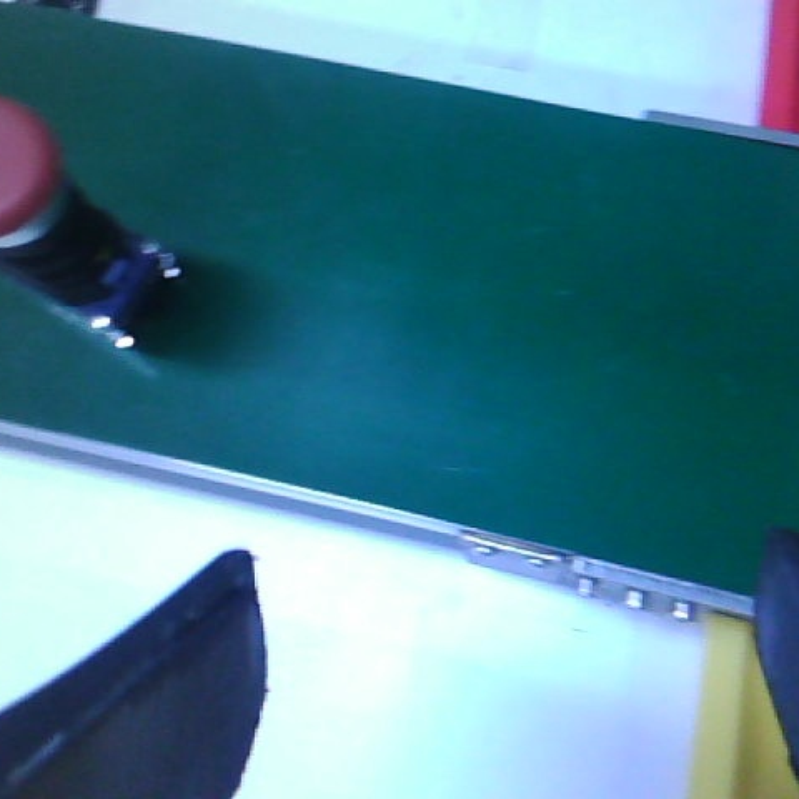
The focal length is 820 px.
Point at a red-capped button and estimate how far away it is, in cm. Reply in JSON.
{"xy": [17, 153], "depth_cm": 19.7}
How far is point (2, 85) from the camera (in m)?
0.285
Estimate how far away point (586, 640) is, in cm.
29.9
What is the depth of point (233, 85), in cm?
28.6
